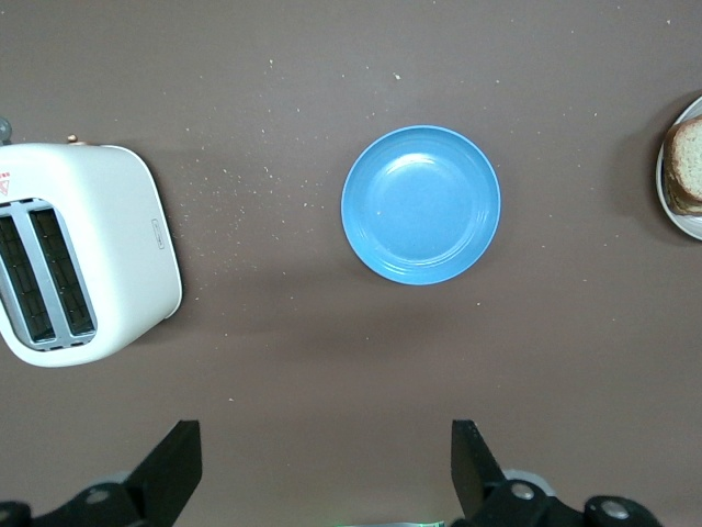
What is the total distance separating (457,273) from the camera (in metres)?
0.54

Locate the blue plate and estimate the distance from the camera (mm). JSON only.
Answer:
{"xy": [422, 204], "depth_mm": 545}

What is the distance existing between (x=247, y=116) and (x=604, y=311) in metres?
0.54

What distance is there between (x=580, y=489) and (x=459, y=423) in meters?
0.66

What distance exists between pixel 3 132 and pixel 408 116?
0.42 meters

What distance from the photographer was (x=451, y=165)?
1.740 ft

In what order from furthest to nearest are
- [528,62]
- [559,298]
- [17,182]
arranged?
[559,298] → [528,62] → [17,182]

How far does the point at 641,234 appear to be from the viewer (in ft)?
1.82

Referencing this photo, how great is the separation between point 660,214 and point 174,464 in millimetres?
633

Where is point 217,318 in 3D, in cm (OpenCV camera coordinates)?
(-19.1, 7.1, 59.1)

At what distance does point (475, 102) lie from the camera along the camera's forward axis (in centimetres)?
52.1

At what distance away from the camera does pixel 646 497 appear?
64.9 cm

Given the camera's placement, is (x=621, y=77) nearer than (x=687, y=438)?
Yes

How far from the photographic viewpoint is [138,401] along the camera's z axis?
0.62m

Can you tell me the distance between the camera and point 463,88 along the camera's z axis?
0.52m

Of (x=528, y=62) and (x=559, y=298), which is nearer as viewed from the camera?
(x=528, y=62)

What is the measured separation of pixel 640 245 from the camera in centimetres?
55.9

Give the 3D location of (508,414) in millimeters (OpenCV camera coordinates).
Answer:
(225, 214, 620)
